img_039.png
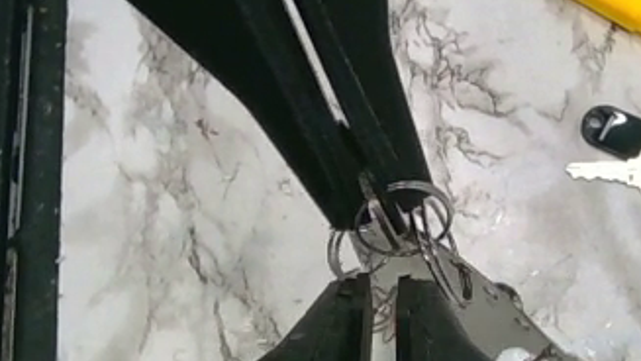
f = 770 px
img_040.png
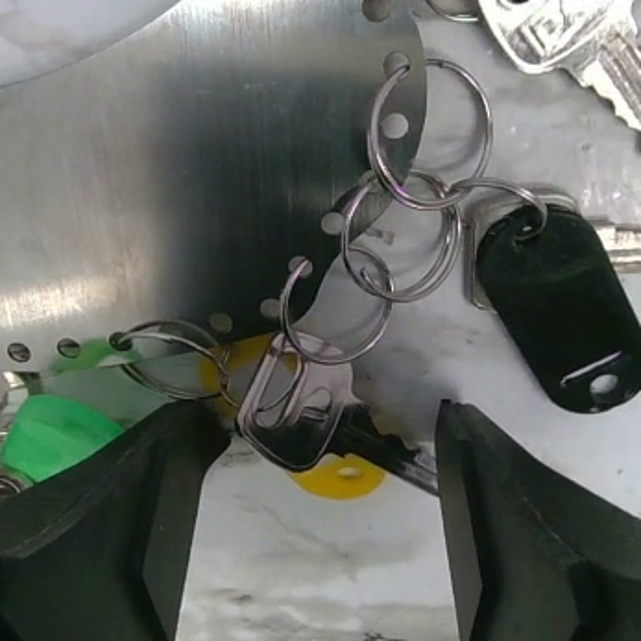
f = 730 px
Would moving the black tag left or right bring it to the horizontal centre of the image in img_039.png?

Left.

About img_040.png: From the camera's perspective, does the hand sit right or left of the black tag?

Left.

